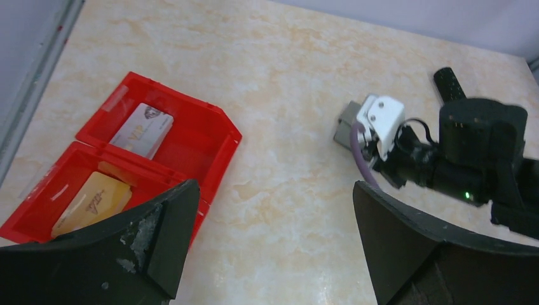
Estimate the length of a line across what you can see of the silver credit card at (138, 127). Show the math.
Real size ≈ 6.0 cm
Edge pixels: (125, 120), (162, 142)
Size in the image = √((162 − 125)² + (142 − 120)²) = 43 px
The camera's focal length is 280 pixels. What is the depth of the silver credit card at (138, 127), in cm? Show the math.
Distance from the camera = focal length × real size ÷ size in the image = 280 × 6.0 ÷ 43 = 39.1 cm
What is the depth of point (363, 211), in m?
0.129
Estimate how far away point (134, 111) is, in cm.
41.1
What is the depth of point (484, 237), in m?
0.076
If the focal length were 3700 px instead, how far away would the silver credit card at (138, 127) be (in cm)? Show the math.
Distance from the camera = focal length × real size ÷ size in the image = 3700 × 6.0 ÷ 43 = 516.3 cm
